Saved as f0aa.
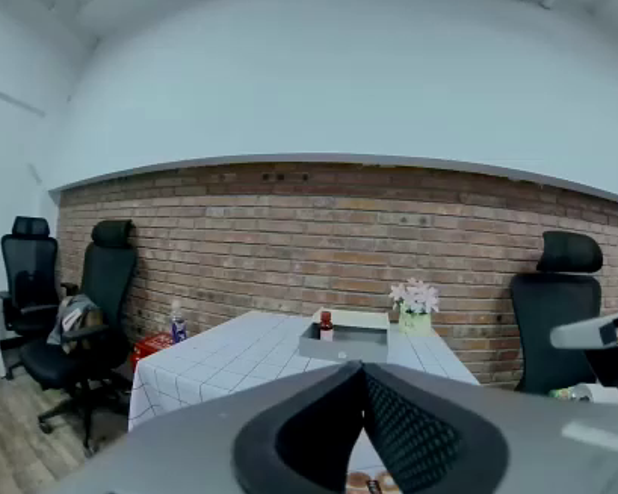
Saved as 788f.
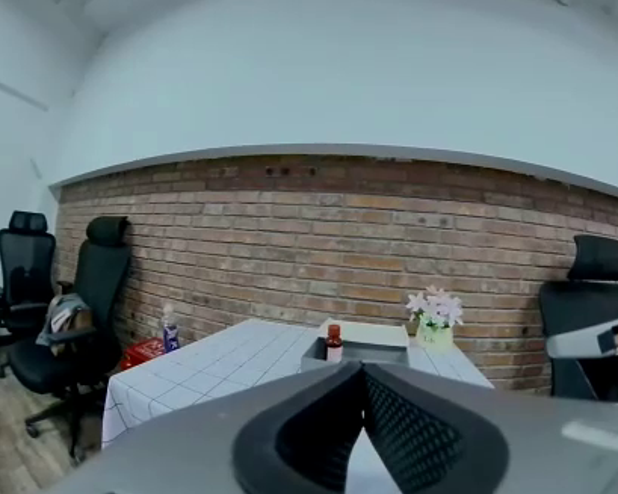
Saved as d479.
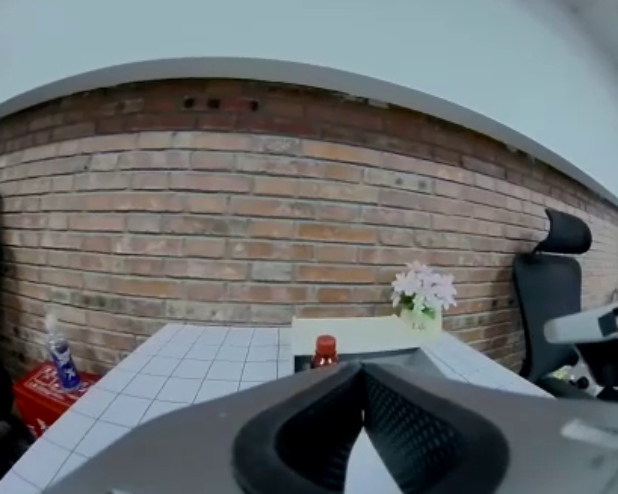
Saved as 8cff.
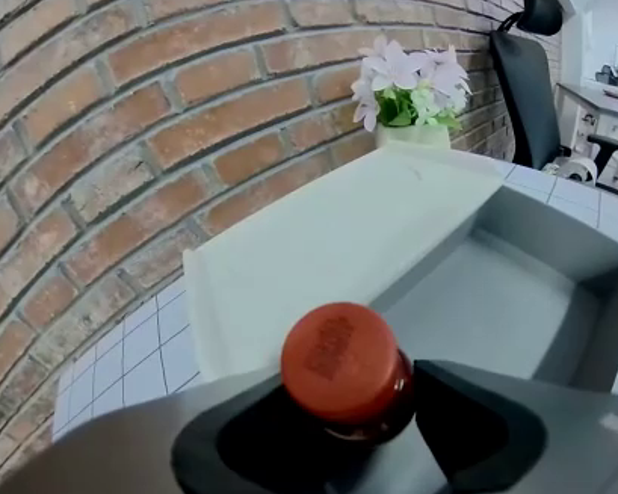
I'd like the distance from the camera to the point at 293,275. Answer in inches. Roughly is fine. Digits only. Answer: 5
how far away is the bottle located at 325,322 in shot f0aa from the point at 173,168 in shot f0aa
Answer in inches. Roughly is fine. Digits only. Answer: 44
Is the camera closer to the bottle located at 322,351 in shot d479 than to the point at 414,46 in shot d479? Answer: yep
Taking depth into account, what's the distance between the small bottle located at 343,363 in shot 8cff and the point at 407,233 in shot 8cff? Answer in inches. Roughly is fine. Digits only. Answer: 4
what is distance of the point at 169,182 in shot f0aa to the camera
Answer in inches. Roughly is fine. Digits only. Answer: 49
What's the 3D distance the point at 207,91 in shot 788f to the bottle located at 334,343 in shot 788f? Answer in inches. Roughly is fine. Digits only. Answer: 48
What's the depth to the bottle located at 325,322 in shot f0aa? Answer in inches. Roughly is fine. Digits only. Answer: 25
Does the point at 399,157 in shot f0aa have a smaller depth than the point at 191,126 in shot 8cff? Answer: nope
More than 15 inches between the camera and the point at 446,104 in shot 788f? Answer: yep
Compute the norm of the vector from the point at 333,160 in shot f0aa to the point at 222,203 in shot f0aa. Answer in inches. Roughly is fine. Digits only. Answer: 23
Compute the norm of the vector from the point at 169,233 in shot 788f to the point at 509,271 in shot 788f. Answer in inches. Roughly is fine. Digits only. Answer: 61
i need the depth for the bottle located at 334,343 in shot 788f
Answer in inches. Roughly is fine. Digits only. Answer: 21
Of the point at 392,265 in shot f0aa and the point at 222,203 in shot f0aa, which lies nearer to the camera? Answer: point at 392,265 in shot f0aa
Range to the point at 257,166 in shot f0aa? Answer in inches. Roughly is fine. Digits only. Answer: 43
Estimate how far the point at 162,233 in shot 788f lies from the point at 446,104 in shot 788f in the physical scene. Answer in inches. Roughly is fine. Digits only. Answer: 55
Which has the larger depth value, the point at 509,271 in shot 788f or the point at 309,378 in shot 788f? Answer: point at 509,271 in shot 788f
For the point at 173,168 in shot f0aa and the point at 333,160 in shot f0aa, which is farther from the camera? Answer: point at 173,168 in shot f0aa
